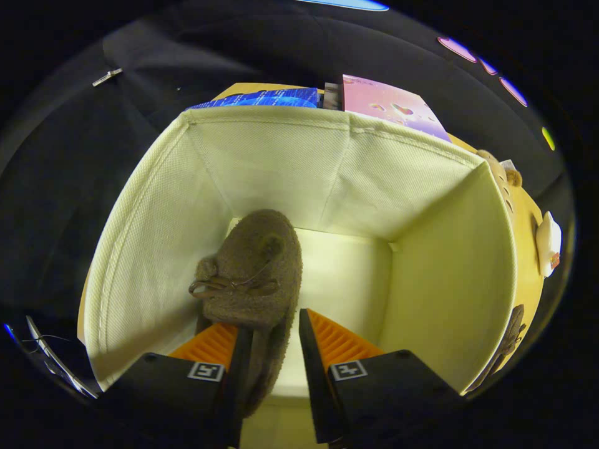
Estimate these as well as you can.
Between the fuzzy brown shoe at (251, 274) and point (407, 231), the one that lies farther from the camera is point (407, 231).
Going straight from the fuzzy brown shoe at (251, 274) to the fabric storage box at (274, 156) covers 9.6 cm.
Relative to the camera, the fabric storage box at (274, 156) sits at a depth of 12.2 cm.
Along the camera's viewing axis, point (445, 183) is 11.0 cm out.
